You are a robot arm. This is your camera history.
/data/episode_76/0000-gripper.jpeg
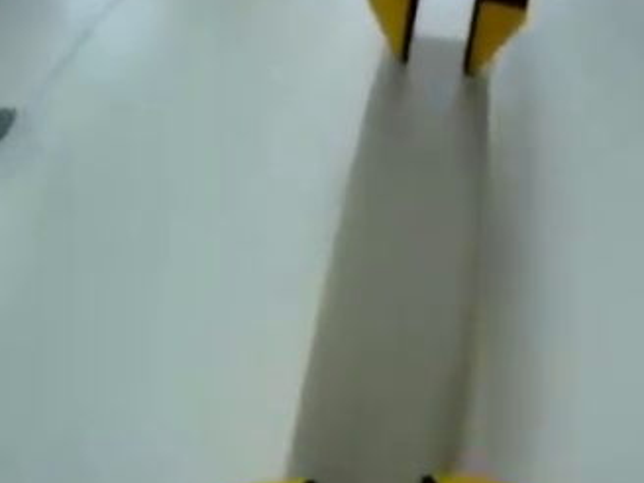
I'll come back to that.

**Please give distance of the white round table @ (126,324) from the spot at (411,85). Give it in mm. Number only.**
174

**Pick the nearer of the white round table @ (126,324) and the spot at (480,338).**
spot at (480,338)

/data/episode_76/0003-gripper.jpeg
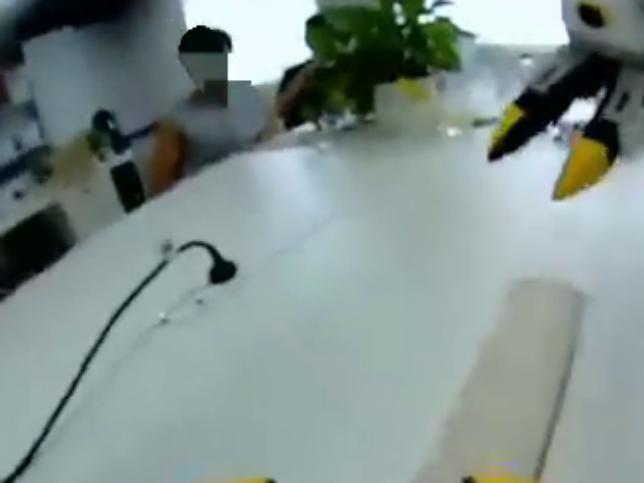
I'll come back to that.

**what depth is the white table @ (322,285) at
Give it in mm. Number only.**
414

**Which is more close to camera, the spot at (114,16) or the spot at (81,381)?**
spot at (81,381)

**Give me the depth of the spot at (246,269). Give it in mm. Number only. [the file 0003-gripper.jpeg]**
491

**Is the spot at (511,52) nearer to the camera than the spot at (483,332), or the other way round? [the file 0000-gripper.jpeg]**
spot at (483,332)

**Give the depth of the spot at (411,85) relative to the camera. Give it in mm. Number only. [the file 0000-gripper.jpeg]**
181

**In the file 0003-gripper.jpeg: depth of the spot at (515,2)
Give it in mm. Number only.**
1913

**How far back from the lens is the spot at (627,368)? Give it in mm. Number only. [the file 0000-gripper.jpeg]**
136

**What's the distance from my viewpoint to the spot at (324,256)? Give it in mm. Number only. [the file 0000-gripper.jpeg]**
178

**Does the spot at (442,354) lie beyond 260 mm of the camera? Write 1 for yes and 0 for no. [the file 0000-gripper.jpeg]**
0

